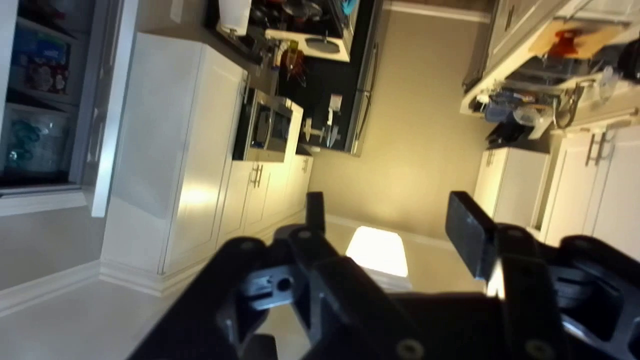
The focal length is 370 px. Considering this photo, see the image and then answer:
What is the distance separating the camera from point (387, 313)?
0.080 meters

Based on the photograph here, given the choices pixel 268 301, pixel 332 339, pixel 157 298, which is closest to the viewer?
pixel 332 339

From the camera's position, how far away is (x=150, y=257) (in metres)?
1.652

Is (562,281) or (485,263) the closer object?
(562,281)

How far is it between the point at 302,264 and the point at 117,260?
186.1 cm

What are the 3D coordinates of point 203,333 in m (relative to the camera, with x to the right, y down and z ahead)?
(-0.027, 0.035, 0.085)

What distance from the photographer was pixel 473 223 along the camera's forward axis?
145mm

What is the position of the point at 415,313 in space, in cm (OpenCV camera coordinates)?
(2.3, 3.3, 9.2)

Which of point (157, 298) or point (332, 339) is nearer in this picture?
point (332, 339)

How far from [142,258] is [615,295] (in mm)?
1821

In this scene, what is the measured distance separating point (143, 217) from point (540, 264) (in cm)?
179.3

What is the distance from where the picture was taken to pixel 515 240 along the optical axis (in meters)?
0.125

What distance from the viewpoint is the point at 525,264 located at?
0.325ft

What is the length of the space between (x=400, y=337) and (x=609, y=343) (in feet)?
0.264

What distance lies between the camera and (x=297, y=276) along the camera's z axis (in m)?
0.096

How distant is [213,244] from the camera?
2.032m

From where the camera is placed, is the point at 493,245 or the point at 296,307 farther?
the point at 493,245

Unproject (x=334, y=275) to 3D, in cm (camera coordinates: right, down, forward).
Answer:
(0.3, 2.4, 9.4)

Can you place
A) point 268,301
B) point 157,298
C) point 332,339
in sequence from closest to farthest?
point 332,339, point 268,301, point 157,298

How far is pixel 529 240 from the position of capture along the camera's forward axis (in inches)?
4.92

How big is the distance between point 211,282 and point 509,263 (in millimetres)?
82

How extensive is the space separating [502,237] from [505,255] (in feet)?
0.077

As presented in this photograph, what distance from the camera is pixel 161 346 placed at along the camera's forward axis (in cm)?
7.9
